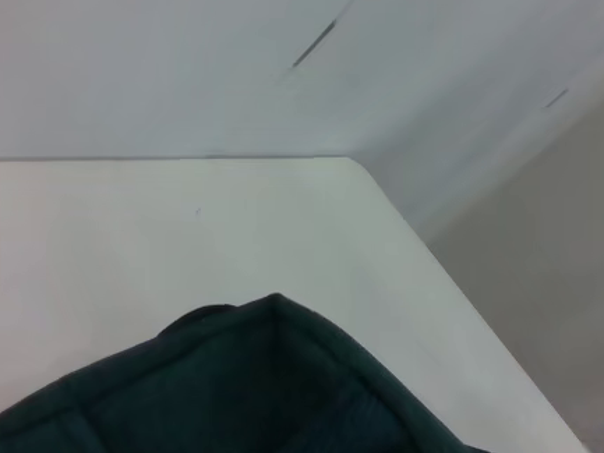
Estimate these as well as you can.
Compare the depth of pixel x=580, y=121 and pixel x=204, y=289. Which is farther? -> Of pixel x=580, y=121 and pixel x=204, y=289, the camera is farther from pixel x=580, y=121.
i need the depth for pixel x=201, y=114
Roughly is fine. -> In camera coordinates, pixel x=201, y=114 has a depth of 0.6 m.
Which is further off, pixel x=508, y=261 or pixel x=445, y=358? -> Depth comparison of pixel x=508, y=261 and pixel x=445, y=358: the farther is pixel x=508, y=261.
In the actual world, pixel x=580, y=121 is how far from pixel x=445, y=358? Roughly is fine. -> Pixel x=580, y=121 and pixel x=445, y=358 are 0.9 m apart.
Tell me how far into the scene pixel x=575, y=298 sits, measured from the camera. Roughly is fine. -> In camera coordinates, pixel x=575, y=298 has a depth of 1.5 m.
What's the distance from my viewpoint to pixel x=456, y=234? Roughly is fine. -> Looking through the camera, pixel x=456, y=234 is about 1.6 m away.
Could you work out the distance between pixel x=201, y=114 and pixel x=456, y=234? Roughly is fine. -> distance from pixel x=201, y=114 to pixel x=456, y=234 is roughly 1.1 m
